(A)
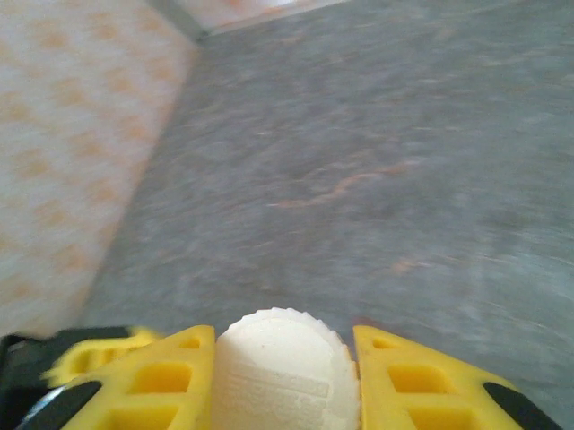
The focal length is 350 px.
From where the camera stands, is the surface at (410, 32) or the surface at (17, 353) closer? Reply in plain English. The surface at (17, 353), it seems.
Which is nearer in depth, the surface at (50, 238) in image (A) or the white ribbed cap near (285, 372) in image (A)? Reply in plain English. The nearer one is the white ribbed cap near (285, 372) in image (A).
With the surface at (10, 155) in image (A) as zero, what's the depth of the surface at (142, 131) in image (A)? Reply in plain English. Just about 15.4 centimeters.
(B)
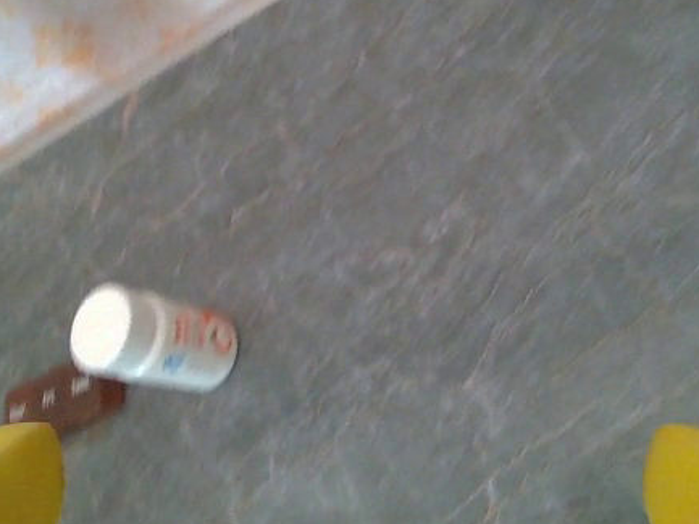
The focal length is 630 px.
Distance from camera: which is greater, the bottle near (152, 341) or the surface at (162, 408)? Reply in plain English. Farther: the surface at (162, 408)
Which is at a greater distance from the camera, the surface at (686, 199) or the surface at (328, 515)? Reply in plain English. The surface at (328, 515) is more distant.
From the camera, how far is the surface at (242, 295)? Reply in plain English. The camera is 37.5 centimeters from the surface at (242, 295).
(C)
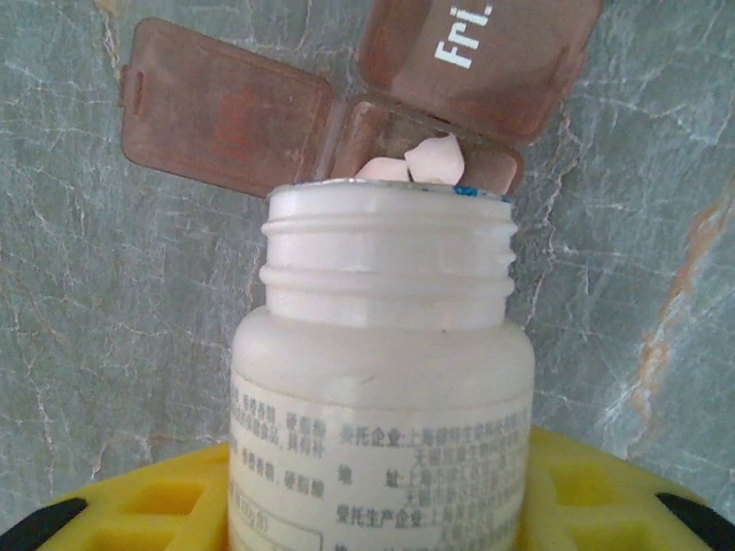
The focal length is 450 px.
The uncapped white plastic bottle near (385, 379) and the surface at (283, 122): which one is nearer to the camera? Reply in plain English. It's the uncapped white plastic bottle near (385, 379).
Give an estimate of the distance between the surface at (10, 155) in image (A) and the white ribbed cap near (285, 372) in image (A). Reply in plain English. Around 69.6 centimeters.
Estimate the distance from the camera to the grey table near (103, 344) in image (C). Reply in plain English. It's roughly 16.6 centimeters from the lens.
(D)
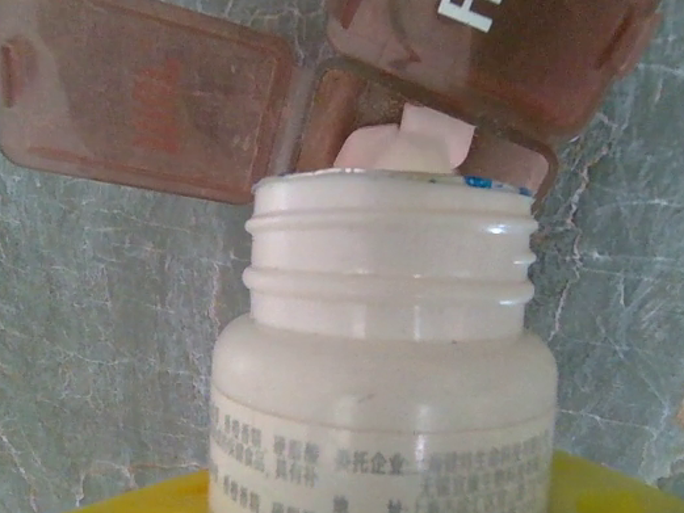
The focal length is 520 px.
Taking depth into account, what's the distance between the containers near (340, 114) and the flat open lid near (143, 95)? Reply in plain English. Straight line: 2.9 centimeters.
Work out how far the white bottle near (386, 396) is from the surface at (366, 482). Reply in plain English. Looks like 0.9 centimeters.
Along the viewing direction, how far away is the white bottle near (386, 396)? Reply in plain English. Roughly 5.1 centimeters from the viewpoint.
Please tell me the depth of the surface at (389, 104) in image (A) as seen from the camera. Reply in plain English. It's about 38.8 centimeters away.
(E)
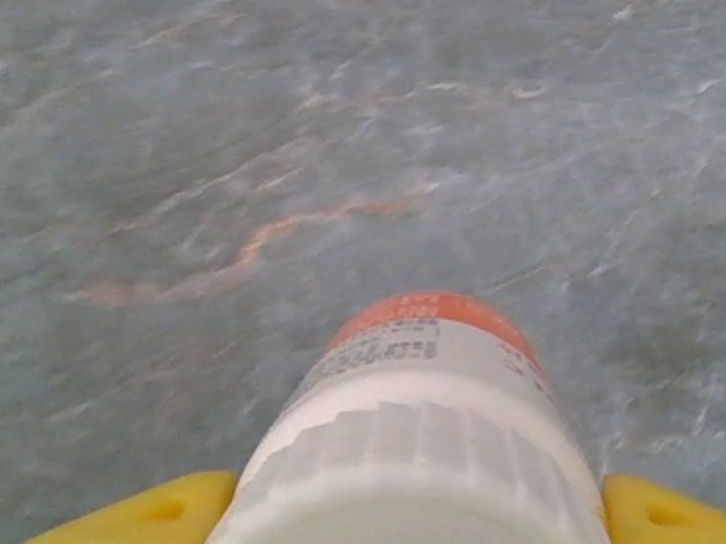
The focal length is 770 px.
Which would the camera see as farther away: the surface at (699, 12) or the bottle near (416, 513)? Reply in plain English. The surface at (699, 12) is farther.
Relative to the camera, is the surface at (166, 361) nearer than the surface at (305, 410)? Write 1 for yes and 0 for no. 0
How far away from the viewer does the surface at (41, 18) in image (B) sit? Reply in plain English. I'd estimate 45.9 centimeters.
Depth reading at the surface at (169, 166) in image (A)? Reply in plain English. Approximately 62.2 centimeters.
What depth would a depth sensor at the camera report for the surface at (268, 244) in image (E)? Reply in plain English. 31.3 centimeters.
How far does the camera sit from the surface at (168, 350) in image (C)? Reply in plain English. About 15.7 centimeters from the camera.
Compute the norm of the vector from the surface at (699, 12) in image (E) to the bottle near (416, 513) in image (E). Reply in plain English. Somewhere around 23.8 centimeters.
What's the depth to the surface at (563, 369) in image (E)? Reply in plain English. Looks like 26.8 centimeters.
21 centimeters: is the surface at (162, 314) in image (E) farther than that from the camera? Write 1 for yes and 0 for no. 1
